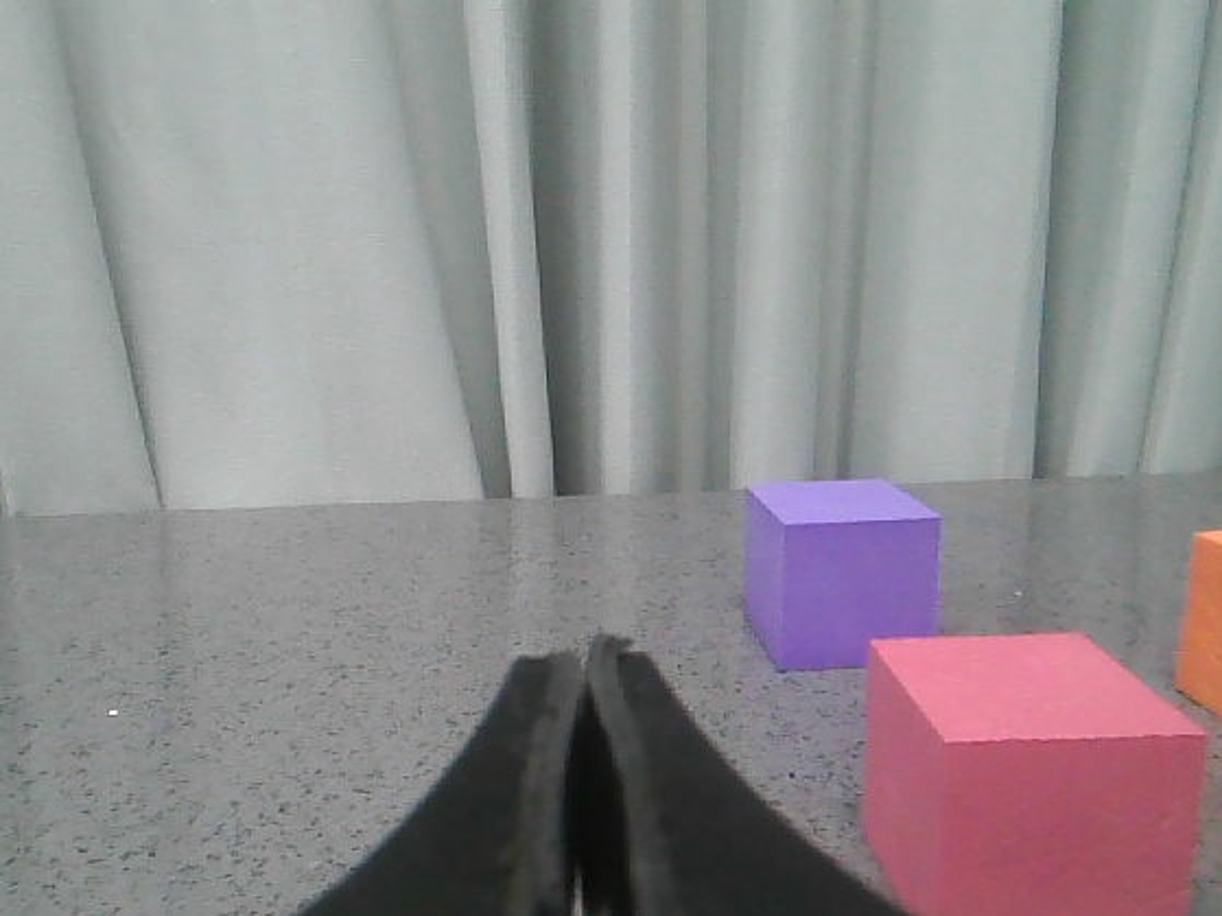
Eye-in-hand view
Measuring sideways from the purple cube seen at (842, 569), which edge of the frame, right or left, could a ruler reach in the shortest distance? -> right
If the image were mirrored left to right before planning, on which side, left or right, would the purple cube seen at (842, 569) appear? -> left
